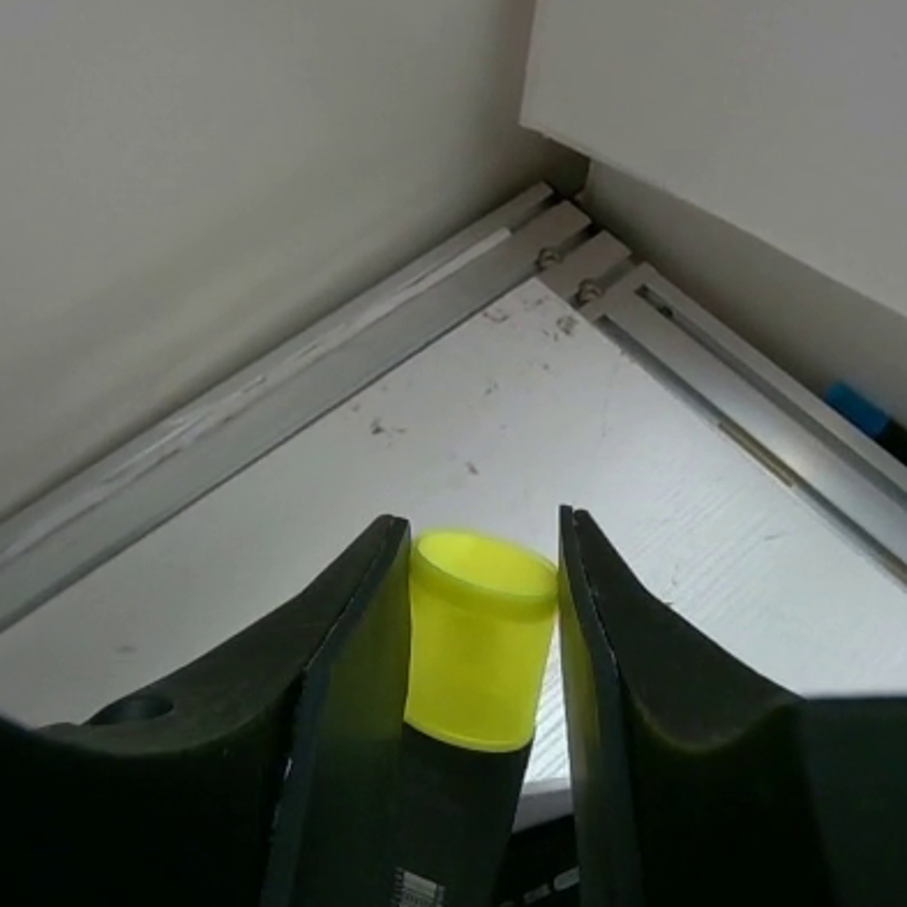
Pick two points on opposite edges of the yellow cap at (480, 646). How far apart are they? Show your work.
Actual size ≈ 3.5 cm
Endpoints: (479, 748), (483, 536)
Size in pixels = sqrt((483 - 479)^2 + (748 - 536)^2) = 212 px
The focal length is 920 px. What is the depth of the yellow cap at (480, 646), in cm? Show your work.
Depth = focal length * actual size / size in pixels = 920 * 3.5 / 212 = 15.2 cm
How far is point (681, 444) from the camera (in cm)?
40.6
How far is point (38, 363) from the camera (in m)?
0.34
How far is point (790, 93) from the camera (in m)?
0.33
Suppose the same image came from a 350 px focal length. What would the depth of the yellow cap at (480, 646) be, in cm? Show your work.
Depth = focal length * actual size / size in pixels = 350 * 3.5 / 212 = 5.8 cm
